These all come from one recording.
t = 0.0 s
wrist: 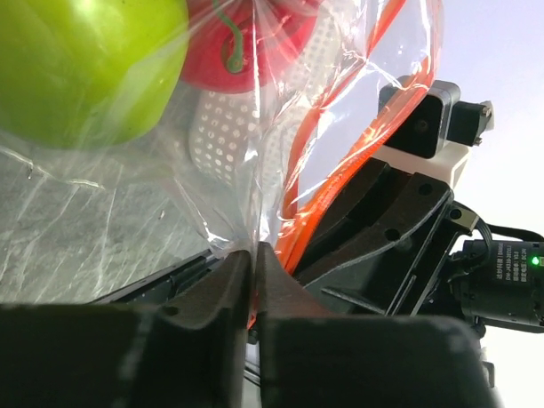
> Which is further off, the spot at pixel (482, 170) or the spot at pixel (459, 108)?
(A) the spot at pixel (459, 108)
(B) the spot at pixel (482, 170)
B
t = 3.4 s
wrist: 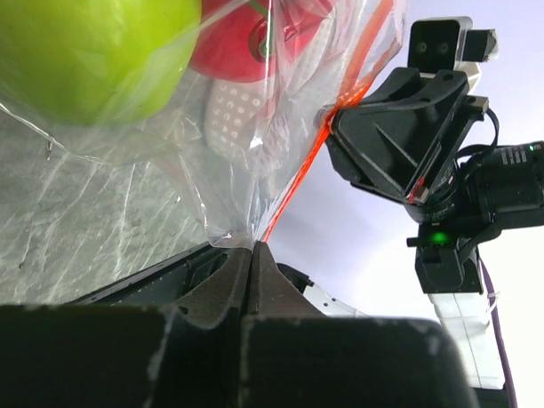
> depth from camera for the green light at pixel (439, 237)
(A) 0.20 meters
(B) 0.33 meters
B
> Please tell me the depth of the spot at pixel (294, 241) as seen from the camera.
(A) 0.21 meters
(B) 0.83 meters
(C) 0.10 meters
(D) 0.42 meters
B
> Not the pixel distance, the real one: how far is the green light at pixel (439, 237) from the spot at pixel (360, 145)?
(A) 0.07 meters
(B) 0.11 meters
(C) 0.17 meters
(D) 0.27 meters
C
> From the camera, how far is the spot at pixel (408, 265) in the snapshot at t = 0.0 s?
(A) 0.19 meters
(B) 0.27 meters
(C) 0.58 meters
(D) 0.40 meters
A
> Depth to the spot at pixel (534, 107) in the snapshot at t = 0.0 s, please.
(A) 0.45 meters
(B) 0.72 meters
B
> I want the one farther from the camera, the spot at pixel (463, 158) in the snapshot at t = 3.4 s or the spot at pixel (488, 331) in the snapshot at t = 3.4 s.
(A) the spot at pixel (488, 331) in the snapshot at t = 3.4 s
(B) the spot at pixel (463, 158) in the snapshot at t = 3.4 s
A
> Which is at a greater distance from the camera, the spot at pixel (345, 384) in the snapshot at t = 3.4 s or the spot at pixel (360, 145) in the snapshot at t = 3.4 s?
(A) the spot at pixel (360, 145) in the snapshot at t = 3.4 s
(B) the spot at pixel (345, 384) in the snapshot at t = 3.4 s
A
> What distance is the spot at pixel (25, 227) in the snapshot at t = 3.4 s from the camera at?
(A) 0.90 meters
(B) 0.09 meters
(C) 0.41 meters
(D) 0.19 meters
D
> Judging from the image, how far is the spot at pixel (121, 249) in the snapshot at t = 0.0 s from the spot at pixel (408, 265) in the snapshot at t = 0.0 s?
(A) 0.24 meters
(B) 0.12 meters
A
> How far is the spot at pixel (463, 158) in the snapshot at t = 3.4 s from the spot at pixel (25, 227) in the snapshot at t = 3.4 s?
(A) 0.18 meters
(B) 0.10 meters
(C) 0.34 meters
C
